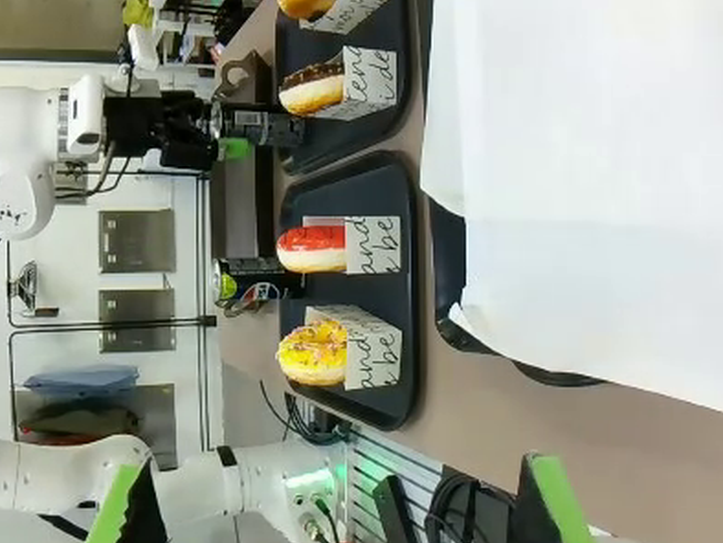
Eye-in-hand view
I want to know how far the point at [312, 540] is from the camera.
104 cm
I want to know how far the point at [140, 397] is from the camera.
309 cm
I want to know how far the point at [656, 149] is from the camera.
34 cm
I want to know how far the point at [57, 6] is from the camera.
294 cm
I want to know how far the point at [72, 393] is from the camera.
295 cm
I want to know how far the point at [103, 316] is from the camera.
306 cm
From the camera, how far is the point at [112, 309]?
308 cm
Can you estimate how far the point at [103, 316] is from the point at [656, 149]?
308 cm
